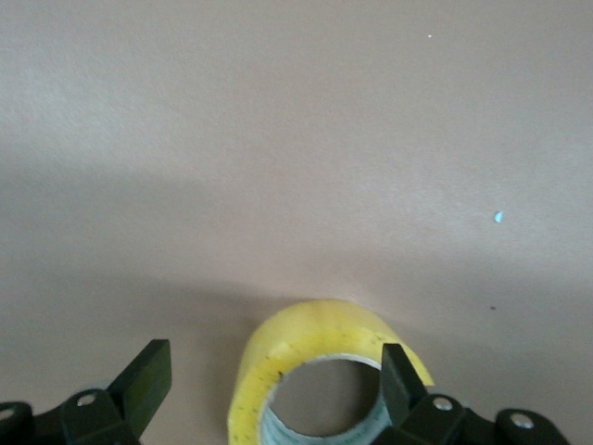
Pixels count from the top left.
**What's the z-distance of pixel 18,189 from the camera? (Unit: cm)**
I'd say 21 centimeters.

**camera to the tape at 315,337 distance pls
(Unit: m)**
About 0.18 meters from the camera.

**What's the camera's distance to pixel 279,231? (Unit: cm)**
Pixel 279,231 sits about 22 centimeters away.

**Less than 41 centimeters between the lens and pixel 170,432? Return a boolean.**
true

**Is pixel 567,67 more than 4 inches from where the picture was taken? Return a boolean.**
true

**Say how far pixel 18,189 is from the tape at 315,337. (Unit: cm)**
It's about 19 centimeters.

